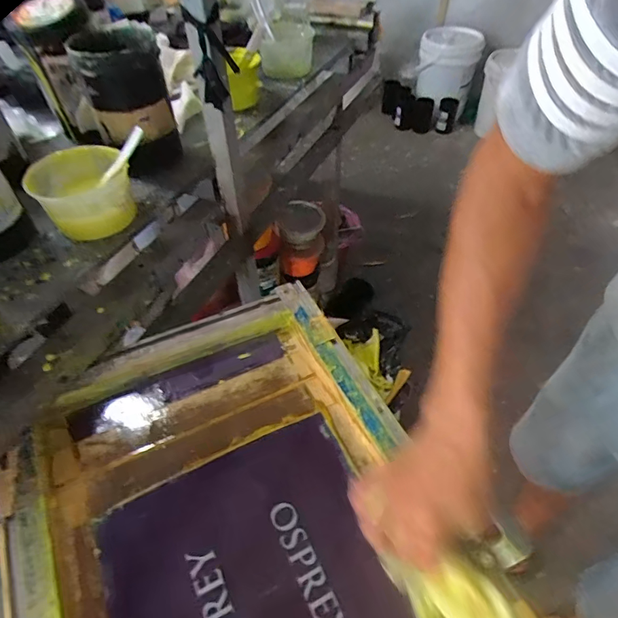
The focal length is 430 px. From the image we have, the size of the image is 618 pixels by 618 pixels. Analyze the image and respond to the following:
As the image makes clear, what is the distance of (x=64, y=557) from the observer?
40.0cm

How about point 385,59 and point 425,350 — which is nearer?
point 425,350

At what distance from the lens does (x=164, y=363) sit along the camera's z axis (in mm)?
523

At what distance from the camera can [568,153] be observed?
295mm

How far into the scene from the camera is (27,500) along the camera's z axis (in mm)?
406

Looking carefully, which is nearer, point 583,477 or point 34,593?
point 34,593

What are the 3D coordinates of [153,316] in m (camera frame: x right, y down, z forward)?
(-0.209, 0.011, 0.573)

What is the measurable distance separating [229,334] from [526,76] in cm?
40.8

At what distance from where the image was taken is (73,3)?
0.514m

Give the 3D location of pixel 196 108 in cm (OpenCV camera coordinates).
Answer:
(-18.9, -33.7, 71.7)

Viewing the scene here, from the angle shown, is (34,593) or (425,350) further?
(425,350)

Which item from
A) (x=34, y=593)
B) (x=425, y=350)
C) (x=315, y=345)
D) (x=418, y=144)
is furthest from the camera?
(x=418, y=144)

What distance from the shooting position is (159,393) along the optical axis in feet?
1.679

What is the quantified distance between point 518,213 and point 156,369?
0.426 m

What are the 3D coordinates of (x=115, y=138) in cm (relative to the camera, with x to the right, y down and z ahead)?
(-26.0, -22.9, 57.0)

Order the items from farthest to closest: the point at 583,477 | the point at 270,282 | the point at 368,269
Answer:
1. the point at 368,269
2. the point at 270,282
3. the point at 583,477

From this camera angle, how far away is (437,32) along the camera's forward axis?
6.477 feet

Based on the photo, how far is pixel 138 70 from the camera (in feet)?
1.660

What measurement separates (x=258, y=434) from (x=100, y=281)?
0.826 ft

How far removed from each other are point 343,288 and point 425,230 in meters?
0.571

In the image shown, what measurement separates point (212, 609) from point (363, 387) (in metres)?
0.268

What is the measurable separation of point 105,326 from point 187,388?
4.72 inches

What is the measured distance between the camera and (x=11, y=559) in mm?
376
